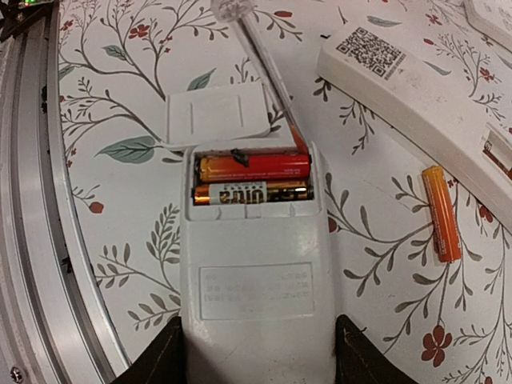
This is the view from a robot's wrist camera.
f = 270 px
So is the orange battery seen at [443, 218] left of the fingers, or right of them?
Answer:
My answer: right.
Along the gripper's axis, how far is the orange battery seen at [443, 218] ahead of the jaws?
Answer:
Roughly 2 centimetres.
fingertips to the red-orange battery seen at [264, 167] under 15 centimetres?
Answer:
yes
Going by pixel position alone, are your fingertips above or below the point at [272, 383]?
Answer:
The fingertips appear above the point at [272, 383] in the photo.
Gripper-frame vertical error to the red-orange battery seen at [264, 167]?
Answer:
Move the gripper 5 centimetres up.
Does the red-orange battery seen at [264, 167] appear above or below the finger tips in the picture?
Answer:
In the picture, the red-orange battery seen at [264, 167] is above the finger tips.
